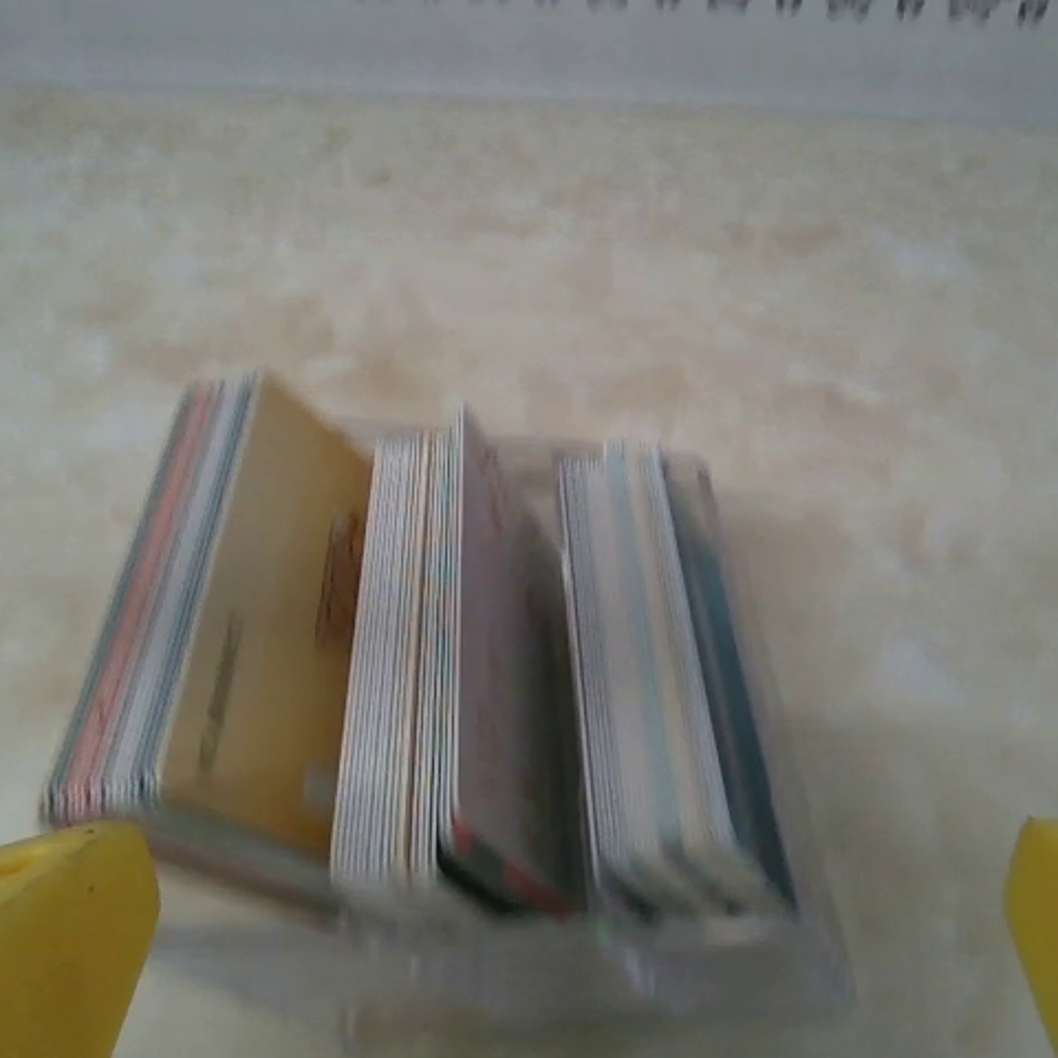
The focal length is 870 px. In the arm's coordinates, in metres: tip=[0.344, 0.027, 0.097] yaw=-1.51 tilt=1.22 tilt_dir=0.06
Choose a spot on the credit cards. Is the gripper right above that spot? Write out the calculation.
Credit cards: at (452, 660)
Spot straight below the gripper: below the image
Offset right in the image ~ -0.020 m
Offset up in the image ~ 0.039 m
Image right, in the arm's axes = (cos(yaw), sin(yaw)) = (cos(-1.51), sin(-1.51)) = (0.061, -0.998)
Image up, in the arm's axes = (-sin(yaw), cos(yaw)) = (0.998, 0.061)
Move = offset right * image right + offset up * image up = -0.020 * (0.061, -0.998) + 0.039 * (0.998, 0.061) = (0.038, 0.022) m
Target = tip + move = (0.344, 0.027) + (0.038, 0.022) = (0.382, 0.049) m
Length of the move = sqrt(0.038**2 + 0.022**2) = 0.044 m
Lined up (within 0.02 m)? 0.044 >= 0.02, so no
